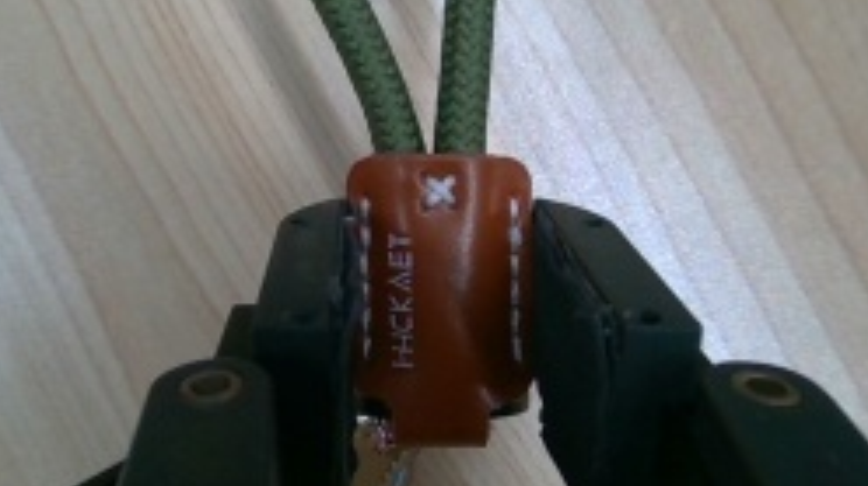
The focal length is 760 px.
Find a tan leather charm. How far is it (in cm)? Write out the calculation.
Position in the image: (442, 208)
Edges: (439, 155), (439, 445)
Size in pixels = 445 − 155 = 290 px
Physical size ≈ 3.6 cm
Distance from the camera = focal length × physical size ÷ size in pixels = 760 × 3.6 ÷ 290 = 9.4 cm
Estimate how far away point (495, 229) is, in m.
0.09
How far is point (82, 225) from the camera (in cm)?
14.6
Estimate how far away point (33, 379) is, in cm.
14.6
